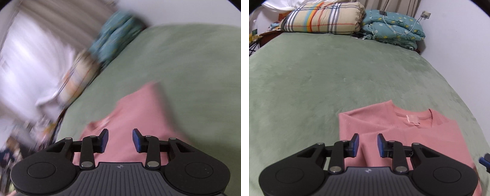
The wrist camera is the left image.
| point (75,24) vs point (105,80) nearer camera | point (105,80) |
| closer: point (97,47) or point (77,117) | point (77,117) |
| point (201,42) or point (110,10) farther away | point (110,10) |
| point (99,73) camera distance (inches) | 44 |
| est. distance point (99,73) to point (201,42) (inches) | 39 |
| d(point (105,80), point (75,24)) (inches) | 45 |
